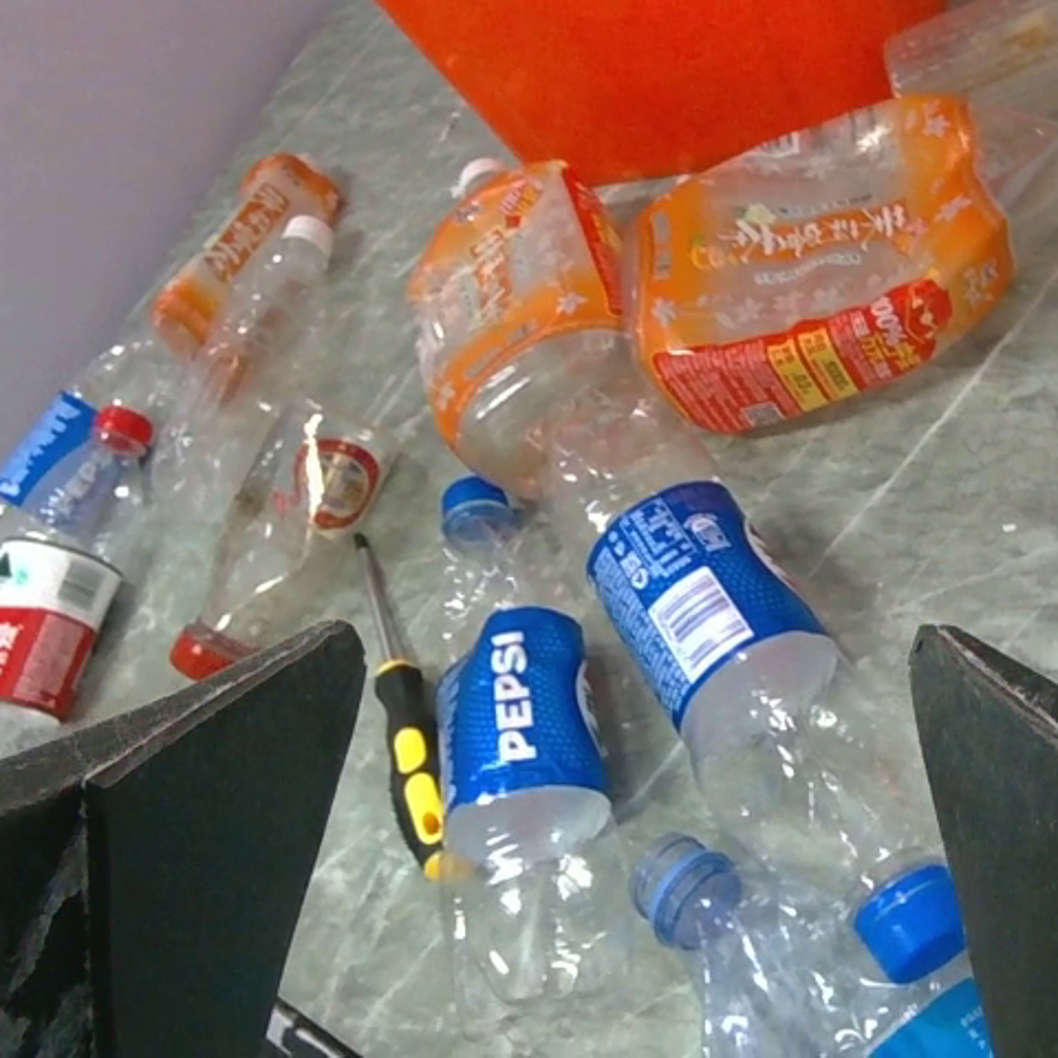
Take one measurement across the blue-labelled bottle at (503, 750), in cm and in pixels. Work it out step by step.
Actual size ≈ 5.3 cm
Opposite edges: (445, 754), (596, 745)
Size in the image = √((596 − 445)² + (754 − 745)²) = 151 px
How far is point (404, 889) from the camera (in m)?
0.380
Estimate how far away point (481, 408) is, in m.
0.389
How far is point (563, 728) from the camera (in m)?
0.331
